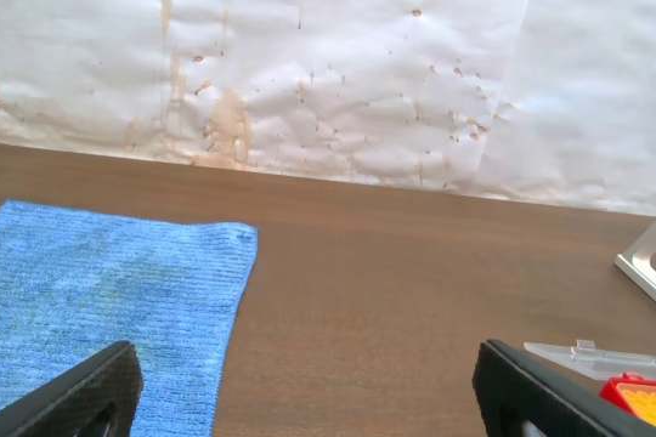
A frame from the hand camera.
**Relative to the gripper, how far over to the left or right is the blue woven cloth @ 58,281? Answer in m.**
0.229 m left.

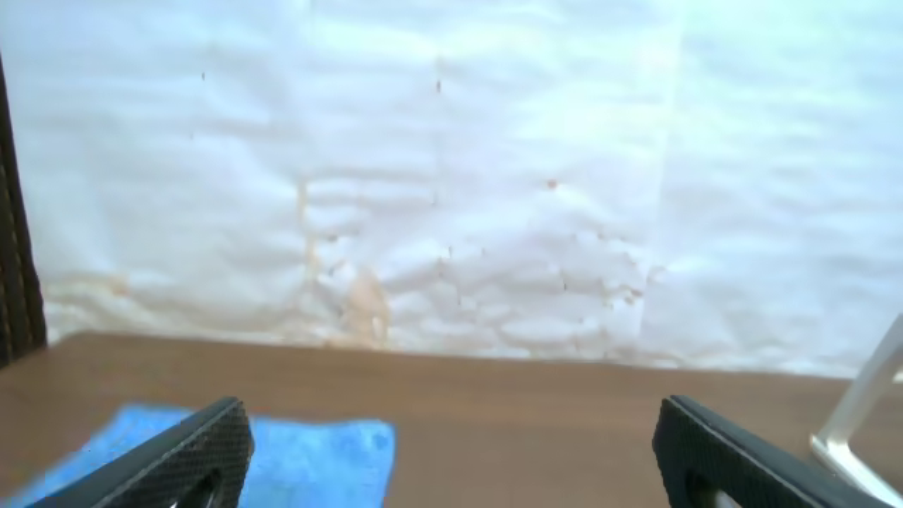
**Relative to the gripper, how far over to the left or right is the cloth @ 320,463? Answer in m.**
0.128 m left.

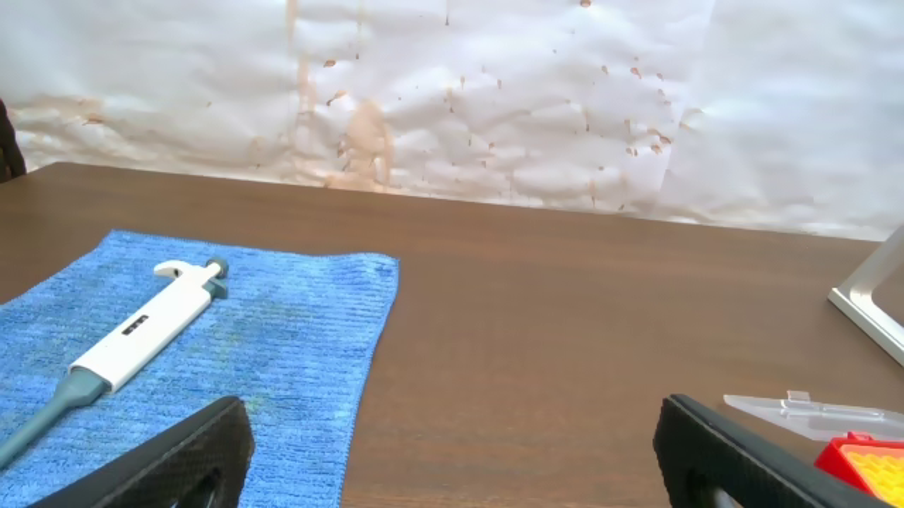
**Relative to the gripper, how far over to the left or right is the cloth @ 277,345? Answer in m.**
0.137 m left.

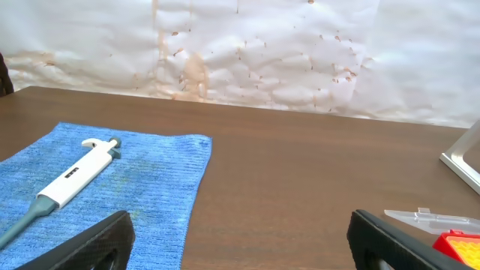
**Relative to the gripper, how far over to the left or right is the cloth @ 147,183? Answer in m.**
0.137 m left.

